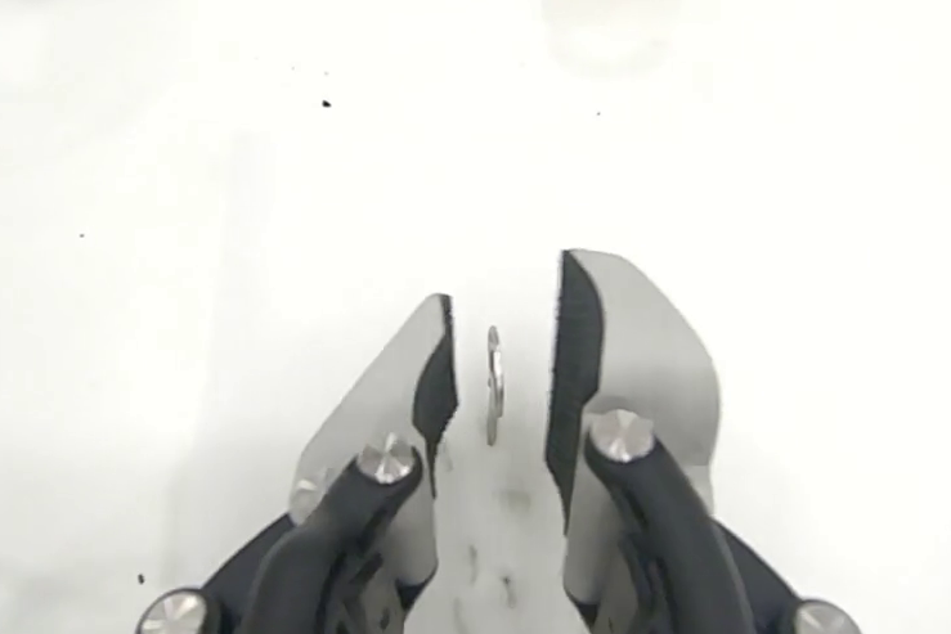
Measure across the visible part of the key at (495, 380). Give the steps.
Real size ≈ 2.9 cm
Opposite edges: (495, 326), (495, 444)
Apparent size = 444 - 326 = 118 px
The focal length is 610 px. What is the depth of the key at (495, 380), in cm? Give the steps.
Depth = focal length × real size / apparent size = 610 × 2.9 / 118 = 15.0 cm
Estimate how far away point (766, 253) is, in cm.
16.6
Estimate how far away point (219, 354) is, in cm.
15.4
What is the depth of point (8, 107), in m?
0.171
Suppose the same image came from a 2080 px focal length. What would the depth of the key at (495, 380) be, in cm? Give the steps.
Depth = focal length × real size / apparent size = 2080 × 2.9 / 118 = 51.1 cm
